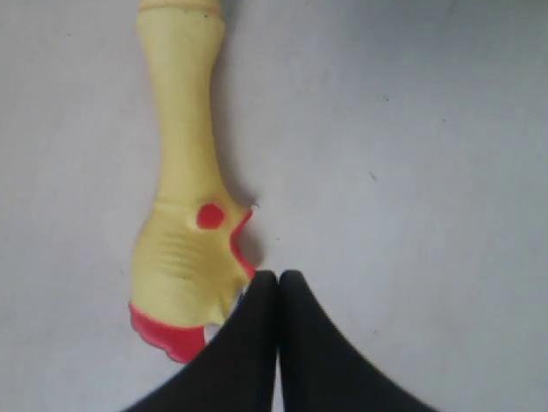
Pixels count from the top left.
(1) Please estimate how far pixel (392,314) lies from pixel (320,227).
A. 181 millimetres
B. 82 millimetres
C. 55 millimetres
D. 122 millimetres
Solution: C
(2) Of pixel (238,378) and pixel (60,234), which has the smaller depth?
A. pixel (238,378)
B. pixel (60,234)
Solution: A
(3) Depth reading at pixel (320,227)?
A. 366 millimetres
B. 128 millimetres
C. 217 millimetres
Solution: C
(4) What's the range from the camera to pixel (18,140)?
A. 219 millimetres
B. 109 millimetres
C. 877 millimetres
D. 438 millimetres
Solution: A
